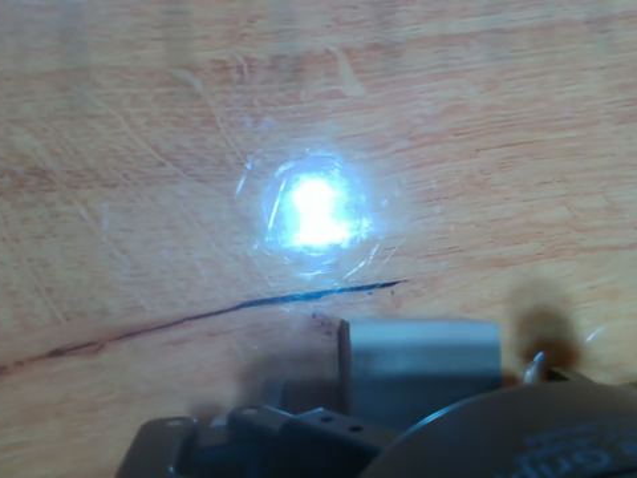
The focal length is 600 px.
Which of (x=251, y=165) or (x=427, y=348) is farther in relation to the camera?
(x=251, y=165)

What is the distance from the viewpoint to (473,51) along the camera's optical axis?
26.1 cm

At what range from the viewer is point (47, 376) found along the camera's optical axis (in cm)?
24.2

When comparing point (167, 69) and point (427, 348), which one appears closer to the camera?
point (427, 348)

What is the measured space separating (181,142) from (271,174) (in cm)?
4.0

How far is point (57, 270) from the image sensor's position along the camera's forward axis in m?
0.246

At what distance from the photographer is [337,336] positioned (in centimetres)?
24.2

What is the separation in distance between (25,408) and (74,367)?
2.5 cm

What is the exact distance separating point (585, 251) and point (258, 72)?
0.158 meters

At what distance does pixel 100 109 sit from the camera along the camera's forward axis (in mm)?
253

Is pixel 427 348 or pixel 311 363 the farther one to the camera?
pixel 311 363

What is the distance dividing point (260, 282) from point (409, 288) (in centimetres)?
6.2

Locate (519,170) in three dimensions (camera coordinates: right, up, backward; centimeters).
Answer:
(8.5, 2.9, -25.7)

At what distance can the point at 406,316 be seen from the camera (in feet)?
0.820

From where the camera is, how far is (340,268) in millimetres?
251

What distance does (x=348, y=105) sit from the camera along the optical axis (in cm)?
25.7

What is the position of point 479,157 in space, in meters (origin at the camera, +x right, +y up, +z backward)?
(0.069, 0.035, -0.257)

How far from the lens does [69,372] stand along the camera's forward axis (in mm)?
242

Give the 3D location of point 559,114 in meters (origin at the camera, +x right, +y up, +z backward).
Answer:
(0.103, 0.053, -0.260)

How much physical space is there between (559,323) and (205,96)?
0.579 ft
